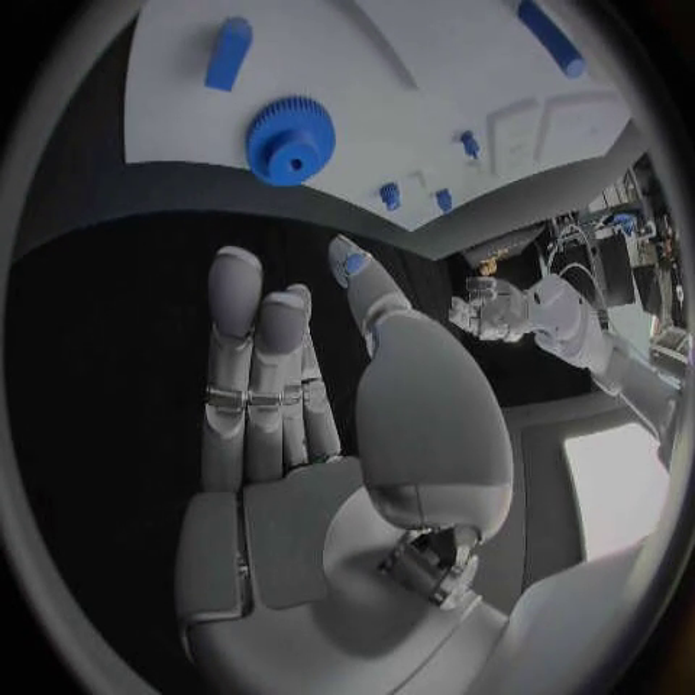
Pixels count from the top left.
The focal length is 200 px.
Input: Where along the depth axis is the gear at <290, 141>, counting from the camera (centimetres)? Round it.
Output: 9cm.
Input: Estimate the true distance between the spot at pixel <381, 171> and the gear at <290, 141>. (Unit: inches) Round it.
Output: 4in.
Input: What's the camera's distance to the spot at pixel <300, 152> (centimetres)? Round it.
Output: 10cm.
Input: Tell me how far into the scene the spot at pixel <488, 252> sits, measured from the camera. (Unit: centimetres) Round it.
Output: 121cm.
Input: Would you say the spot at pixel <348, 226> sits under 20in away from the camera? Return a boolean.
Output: True
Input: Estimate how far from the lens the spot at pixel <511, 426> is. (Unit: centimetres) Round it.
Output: 185cm.
